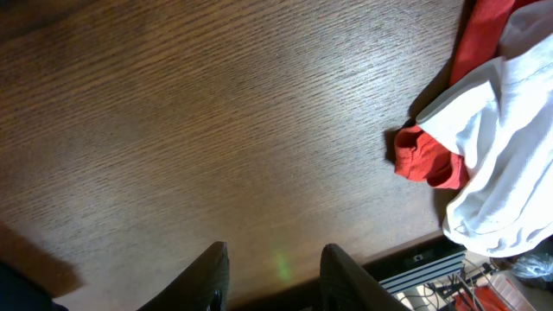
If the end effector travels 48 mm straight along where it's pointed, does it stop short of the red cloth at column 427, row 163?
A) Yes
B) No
A)
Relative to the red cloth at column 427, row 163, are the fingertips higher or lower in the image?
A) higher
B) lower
B)
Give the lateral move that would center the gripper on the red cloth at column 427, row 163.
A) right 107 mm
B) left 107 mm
A)
